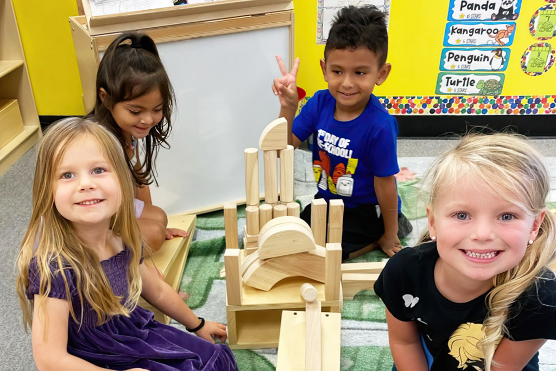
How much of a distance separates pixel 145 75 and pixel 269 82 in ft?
1.56

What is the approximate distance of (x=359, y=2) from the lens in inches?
70.6

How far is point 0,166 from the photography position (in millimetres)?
1813

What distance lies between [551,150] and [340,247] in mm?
1320

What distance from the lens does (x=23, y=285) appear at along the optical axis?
32.1 inches

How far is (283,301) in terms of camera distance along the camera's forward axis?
3.40ft

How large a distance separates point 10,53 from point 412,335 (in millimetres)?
1758

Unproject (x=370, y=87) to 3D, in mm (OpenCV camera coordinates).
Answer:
(219, -232, 1237)

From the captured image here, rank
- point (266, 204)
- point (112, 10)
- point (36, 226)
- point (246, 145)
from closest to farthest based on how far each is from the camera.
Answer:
point (36, 226) < point (266, 204) < point (112, 10) < point (246, 145)

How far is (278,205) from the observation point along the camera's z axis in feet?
3.59

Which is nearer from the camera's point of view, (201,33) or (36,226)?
(36,226)

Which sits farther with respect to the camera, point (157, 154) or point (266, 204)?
point (157, 154)

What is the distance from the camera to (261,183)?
1675 mm

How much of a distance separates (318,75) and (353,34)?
705 mm

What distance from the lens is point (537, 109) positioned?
1.96 metres

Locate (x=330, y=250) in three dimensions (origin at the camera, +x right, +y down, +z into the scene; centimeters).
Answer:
(10, 12, 98)

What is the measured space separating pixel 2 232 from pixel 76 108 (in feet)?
2.28

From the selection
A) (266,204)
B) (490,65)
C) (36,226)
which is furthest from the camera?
(490,65)

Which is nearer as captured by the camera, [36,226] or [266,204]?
[36,226]

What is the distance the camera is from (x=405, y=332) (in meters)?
0.83

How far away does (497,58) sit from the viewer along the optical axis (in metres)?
1.86

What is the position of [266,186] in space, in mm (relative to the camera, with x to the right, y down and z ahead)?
(-24, 1, 1071)

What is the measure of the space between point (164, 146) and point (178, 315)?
561 mm
